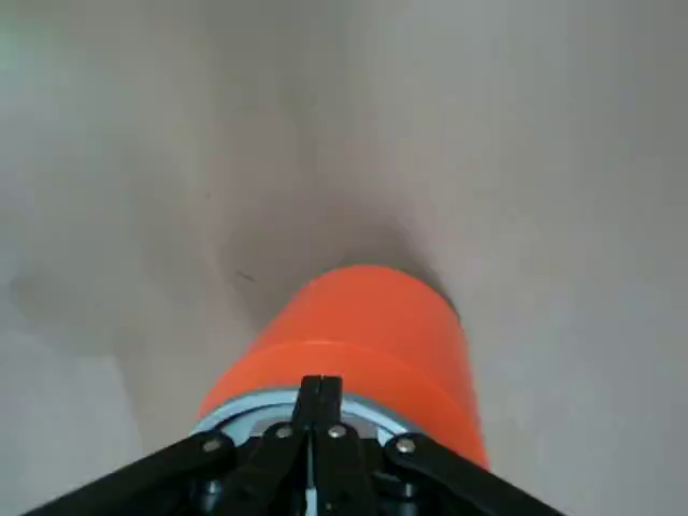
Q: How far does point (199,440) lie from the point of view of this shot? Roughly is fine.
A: About 4 in.
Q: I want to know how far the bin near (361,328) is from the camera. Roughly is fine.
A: Looks like 9 in.
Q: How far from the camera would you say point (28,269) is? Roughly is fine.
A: Around 17 in.
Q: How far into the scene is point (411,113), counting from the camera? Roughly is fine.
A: It's 13 in away.
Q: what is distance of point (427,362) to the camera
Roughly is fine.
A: Roughly 8 in from the viewpoint.
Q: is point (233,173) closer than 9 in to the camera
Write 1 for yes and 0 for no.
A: 0
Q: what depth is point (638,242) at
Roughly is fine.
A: Approximately 13 in.
